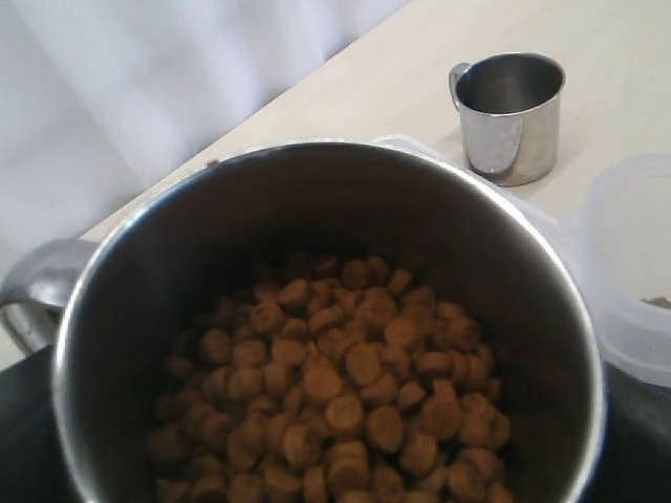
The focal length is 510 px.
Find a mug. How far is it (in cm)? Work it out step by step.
Pixel: (504, 93)
Endpoints: (501, 54), (529, 182)
Apparent size = sqrt((529 - 501)**2 + (182 - 54)**2) = 131 px
Physical size ~ 10.4 cm
Depth = focal length * physical size / apparent size = 510 * 10.4 / 131 = 40.5 cm
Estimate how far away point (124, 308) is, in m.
0.088
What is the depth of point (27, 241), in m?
0.509
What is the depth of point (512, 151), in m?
0.398
